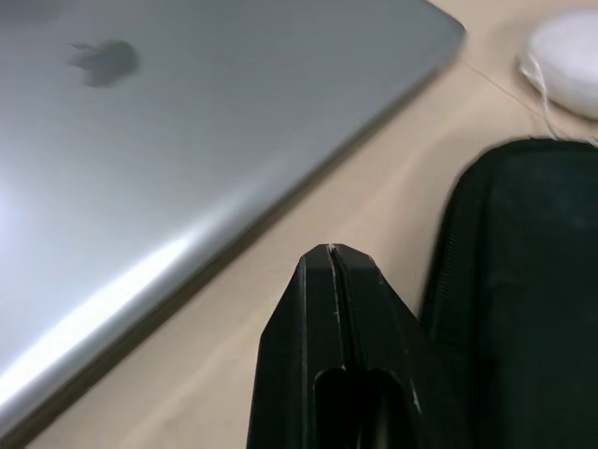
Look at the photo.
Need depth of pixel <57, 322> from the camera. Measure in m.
0.117
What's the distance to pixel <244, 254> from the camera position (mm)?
139
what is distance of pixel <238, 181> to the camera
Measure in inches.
5.8
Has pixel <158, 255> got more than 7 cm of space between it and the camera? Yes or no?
Yes.
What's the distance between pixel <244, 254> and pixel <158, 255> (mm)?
30
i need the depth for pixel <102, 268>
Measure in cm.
12.6
